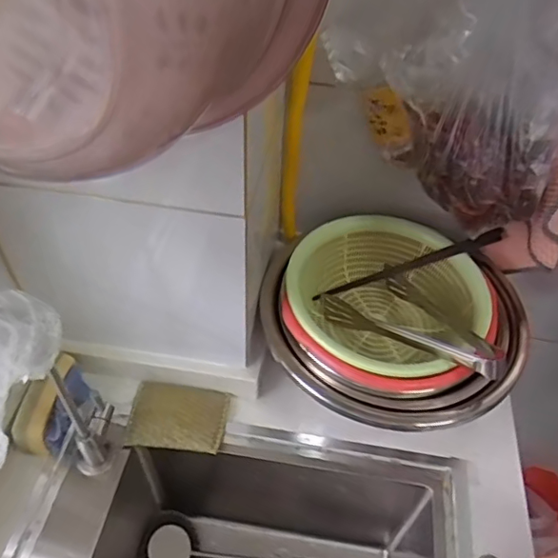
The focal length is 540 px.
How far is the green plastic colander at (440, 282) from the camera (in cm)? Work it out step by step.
Edge pixels: (287, 296), (491, 296)
Physical span ≈ 25.1 cm
Span in the image = 491 - 287 = 204 px
Depth = focal length × physical span / span in the image = 540 × 25.1 / 204 = 66.4 cm
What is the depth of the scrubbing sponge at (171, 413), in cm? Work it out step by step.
Edge pixels: (130, 412), (226, 425)
Physical span ≈ 11.5 cm
Span in the image = √((226 - 130)² + (425 - 412)²) = 97 px
Depth = focal length × physical span / span in the image = 540 × 11.5 / 97 = 64.0 cm
